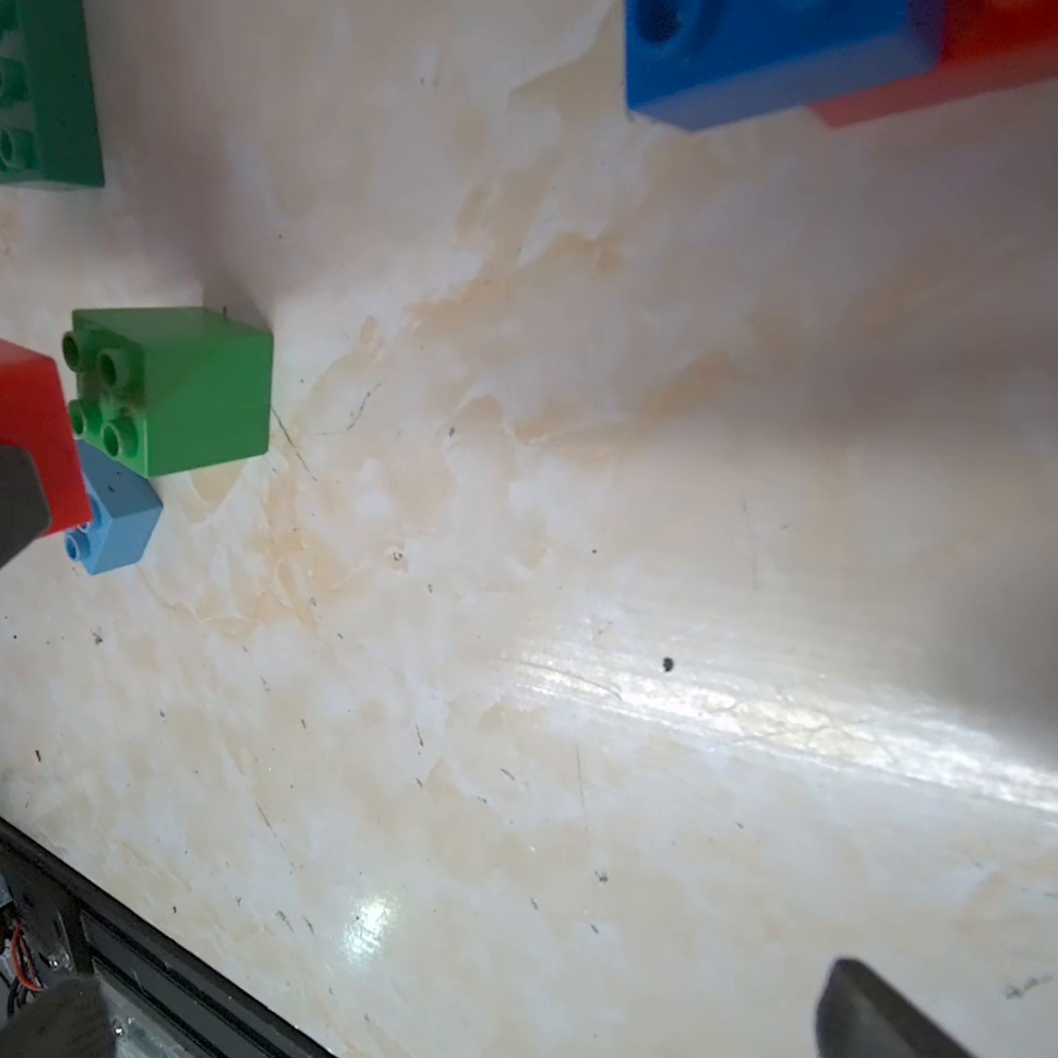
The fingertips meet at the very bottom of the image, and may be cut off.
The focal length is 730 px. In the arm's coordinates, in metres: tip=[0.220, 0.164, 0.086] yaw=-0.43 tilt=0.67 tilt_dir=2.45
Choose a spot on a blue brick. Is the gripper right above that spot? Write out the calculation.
Blue brick: at (744, 40)
Where the gripper would land: (700, 758)
Gap right in the picture ≈ 0.010 m
Gap up in the picture ≈ 0.109 m
Picture right, in the arm's axes = (cos(yaw), sin(yaw)) = (cos(-0.43), sin(-0.43)) = (0.909, -0.417)
Picture up, in the arm's axes = (-sin(yaw), cos(yaw)) = (0.417, 0.909)
Move = gap right · picture right + gap up · picture up = 0.010 · (0.909, -0.417) + 0.109 · (0.417, 0.909) = (0.055, 0.095) m
New position = tip + move = (0.220, 0.164) + (0.055, 0.095) = (0.275, 0.259) m
Distance to move = √(0.055² + 0.095²) = 0.110 m
Lined up (within 0.02 m)? 0.110 ≥ 0.02, so no
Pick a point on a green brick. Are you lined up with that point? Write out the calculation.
Green brick: at (170, 409)
Where the gripper would land: (700, 758)
Gap right in the picture ≈ -0.128 m
Gap up in the picture ≈ 0.064 m
Picture right, in the arm's axes = (cos(yaw), sin(yaw)) = (cos(-0.43), sin(-0.43)) = (0.909, -0.417)
Picture up, in the arm's axes = (-sin(yaw), cos(yaw)) = (0.417, 0.909)
Move = gap right · picture right + gap up · picture up = -0.128 · (0.909, -0.417) + 0.064 · (0.417, 0.909) = (-0.090, 0.112) m
New position = tip + move = (0.220, 0.164) + (-0.090, 0.112) = (0.130, 0.276) m
Distance to move = √((-0.090)² + 0.112²) = 0.144 m
Lined up (within 0.02 m)? 0.144 ≥ 0.02, so no
